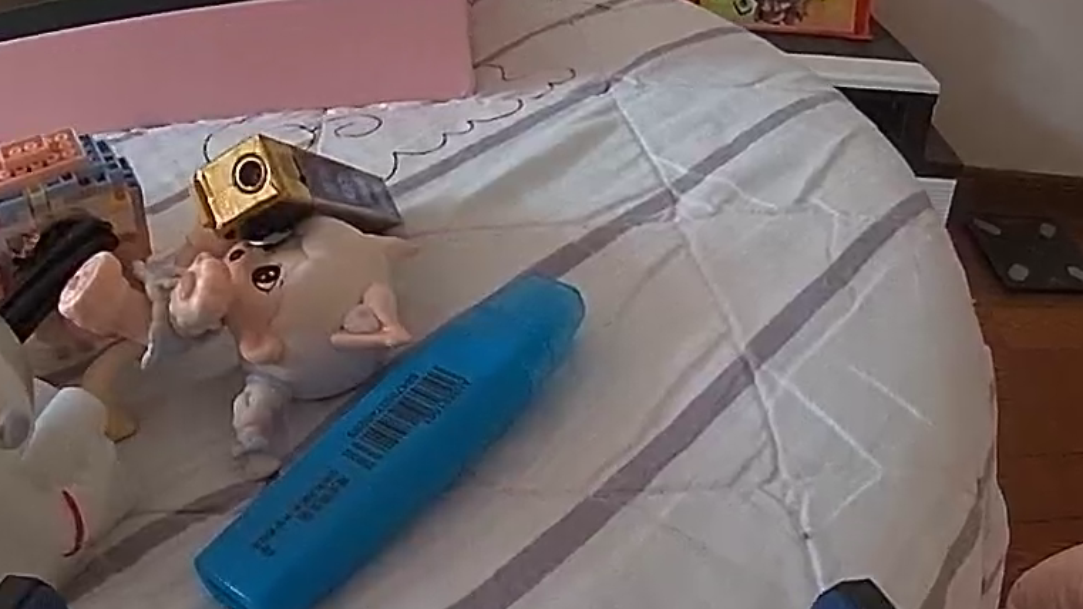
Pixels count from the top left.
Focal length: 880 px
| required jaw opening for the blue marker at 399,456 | 0.026m. |
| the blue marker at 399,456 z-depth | 0.164m. |
